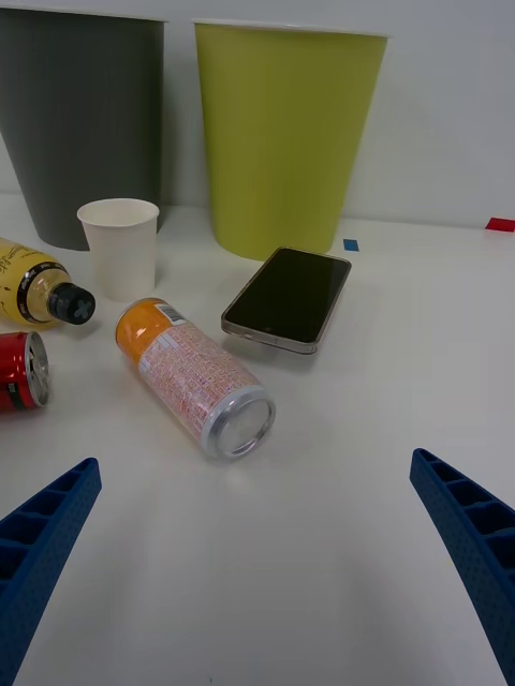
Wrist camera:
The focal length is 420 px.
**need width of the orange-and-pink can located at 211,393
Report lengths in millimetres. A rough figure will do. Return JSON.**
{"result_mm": 51}

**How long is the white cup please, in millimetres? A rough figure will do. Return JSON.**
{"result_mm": 98}

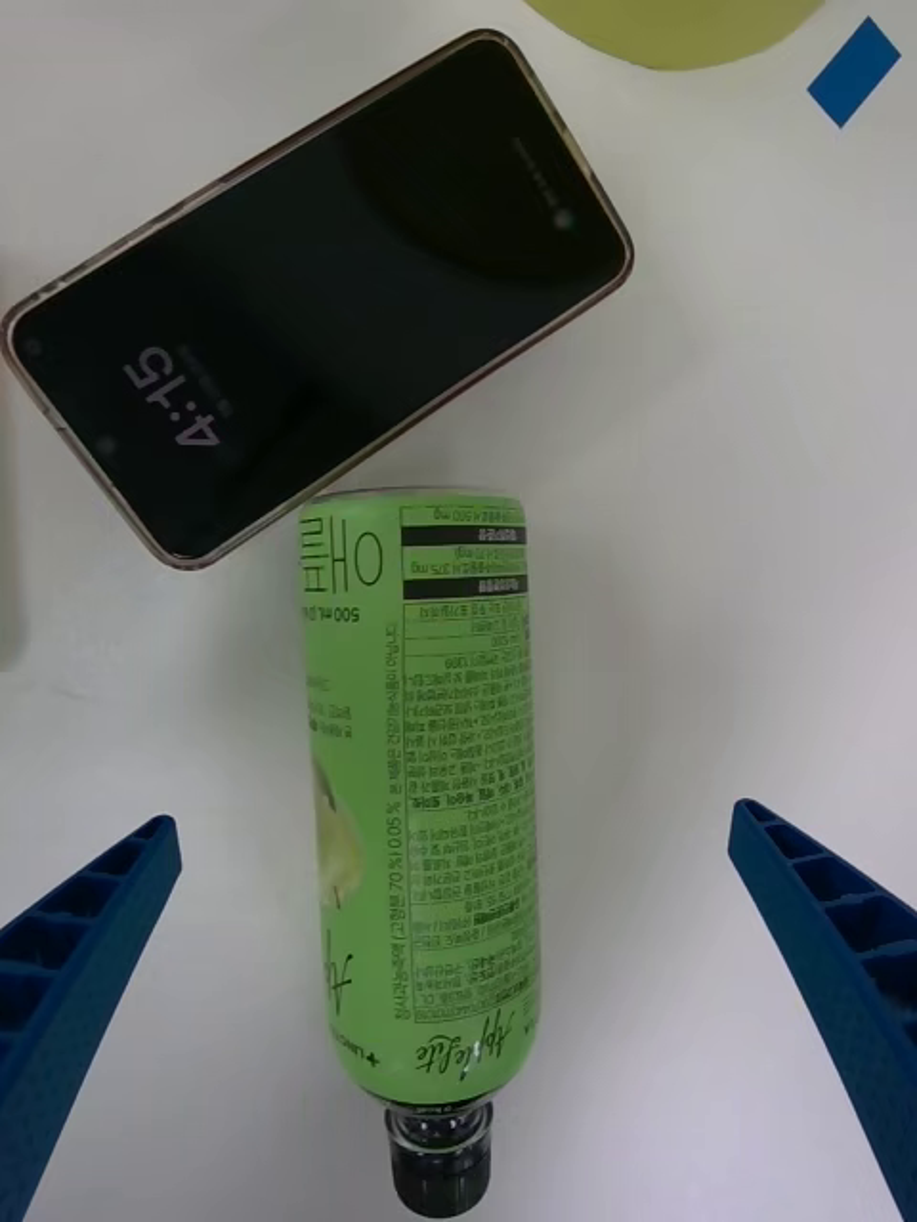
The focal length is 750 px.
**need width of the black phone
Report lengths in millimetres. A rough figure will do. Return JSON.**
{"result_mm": 78}

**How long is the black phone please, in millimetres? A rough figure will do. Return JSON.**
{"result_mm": 160}

